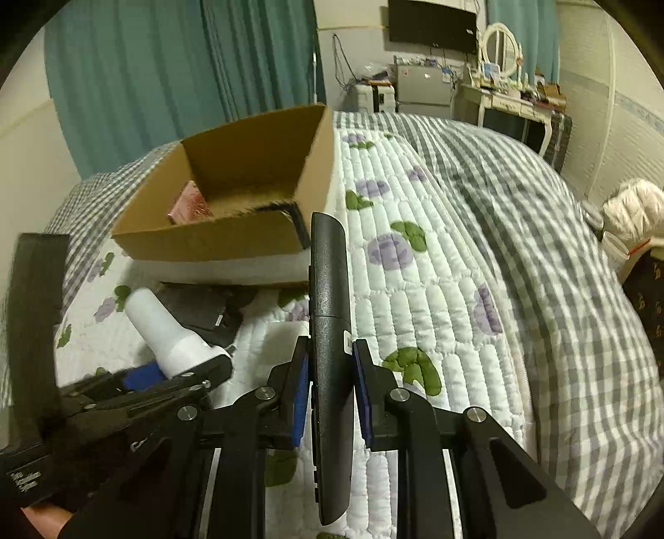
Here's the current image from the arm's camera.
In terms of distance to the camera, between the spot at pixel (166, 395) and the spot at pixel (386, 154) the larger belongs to the spot at pixel (386, 154).
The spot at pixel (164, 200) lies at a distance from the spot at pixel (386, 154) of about 336 mm.
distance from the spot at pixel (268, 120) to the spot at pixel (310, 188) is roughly 167 mm
